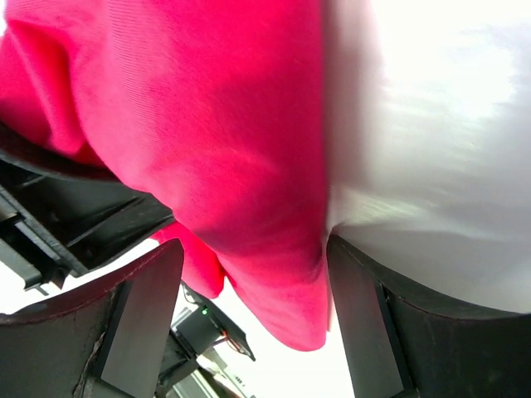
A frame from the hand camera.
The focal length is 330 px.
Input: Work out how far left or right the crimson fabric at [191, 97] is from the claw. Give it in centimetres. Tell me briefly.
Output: It's 1.8 centimeters to the left.
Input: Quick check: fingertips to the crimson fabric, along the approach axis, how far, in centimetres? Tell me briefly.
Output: Roughly 0.6 centimeters ahead of the tips.
